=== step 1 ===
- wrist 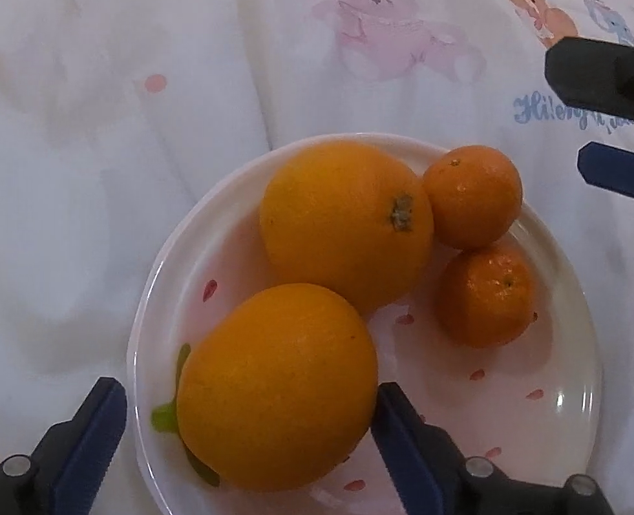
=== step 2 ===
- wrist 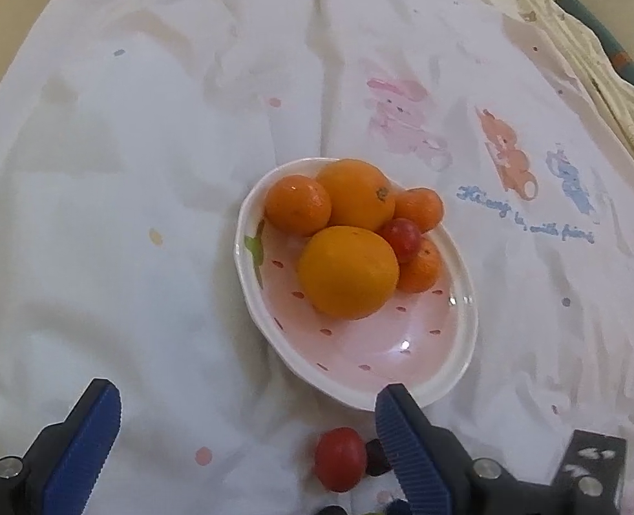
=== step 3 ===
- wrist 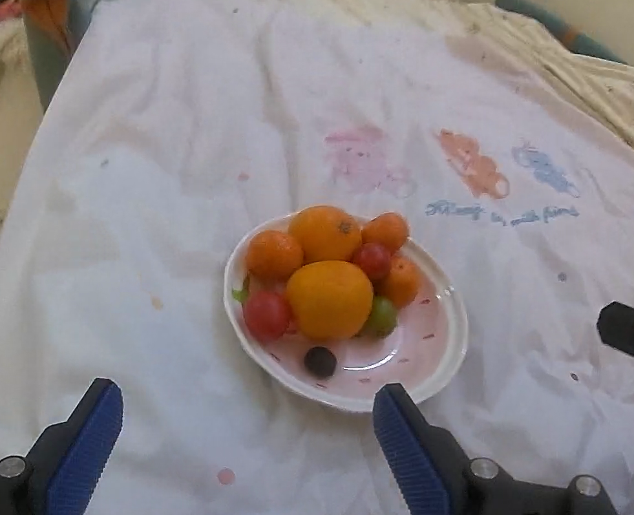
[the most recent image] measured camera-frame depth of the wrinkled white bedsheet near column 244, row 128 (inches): 17.7
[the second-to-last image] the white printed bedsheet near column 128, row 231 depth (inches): 8.3
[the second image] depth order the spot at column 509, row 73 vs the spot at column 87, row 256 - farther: spot at column 509, row 73
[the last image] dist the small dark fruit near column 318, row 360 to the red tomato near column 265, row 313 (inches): 2.0
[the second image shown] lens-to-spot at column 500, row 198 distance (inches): 15.7
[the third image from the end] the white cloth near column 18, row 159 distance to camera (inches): 5.6
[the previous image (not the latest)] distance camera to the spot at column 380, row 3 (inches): 20.7
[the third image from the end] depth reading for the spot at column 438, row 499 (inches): 2.7
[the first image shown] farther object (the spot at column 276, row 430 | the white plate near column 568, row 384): white plate near column 568, row 384
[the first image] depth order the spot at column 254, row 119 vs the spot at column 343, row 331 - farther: spot at column 254, row 119
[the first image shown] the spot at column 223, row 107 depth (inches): 6.7
